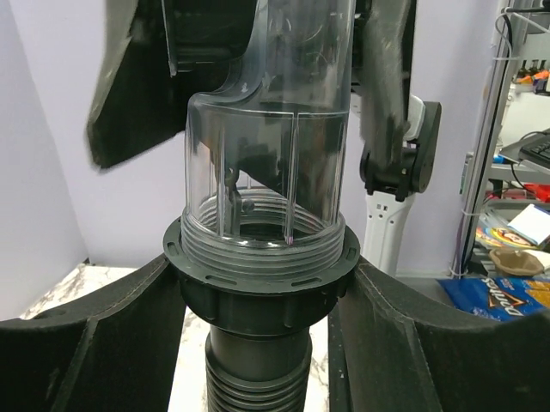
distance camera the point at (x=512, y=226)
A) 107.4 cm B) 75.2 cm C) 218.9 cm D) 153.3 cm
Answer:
A
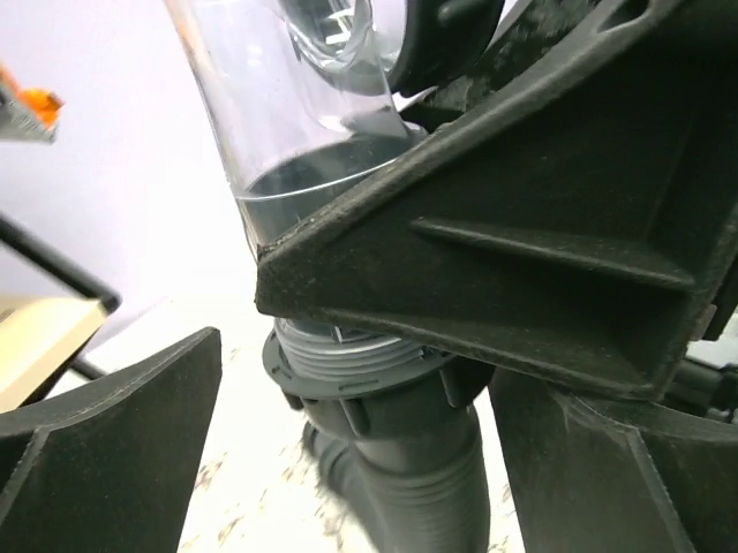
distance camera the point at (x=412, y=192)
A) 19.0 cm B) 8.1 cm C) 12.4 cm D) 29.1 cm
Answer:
B
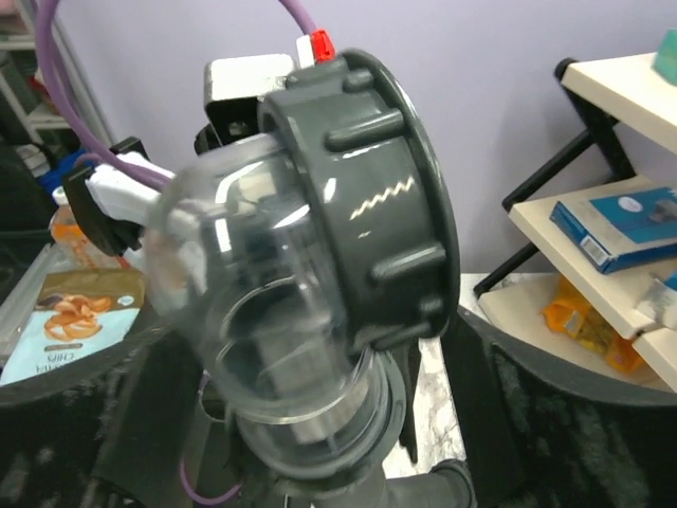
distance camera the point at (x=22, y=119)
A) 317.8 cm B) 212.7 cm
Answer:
B
